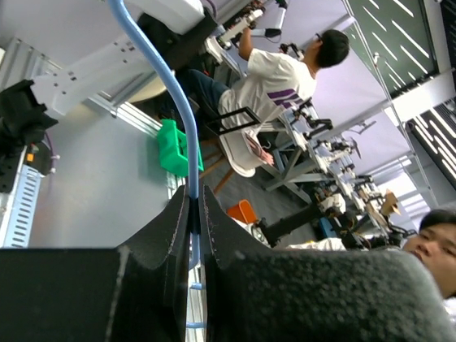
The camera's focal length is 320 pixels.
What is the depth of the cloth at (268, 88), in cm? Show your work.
True size ≈ 46.2 cm
Edge pixels: (261, 122), (276, 52)
Apparent size = √((276 − 261)² + (122 − 52)²) = 72 px
Distance = focal length × true size / apparent size = 320 × 46.2 / 72 = 205.3 cm
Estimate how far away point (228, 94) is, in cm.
211.8
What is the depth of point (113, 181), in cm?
77.8
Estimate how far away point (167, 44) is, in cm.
51.0
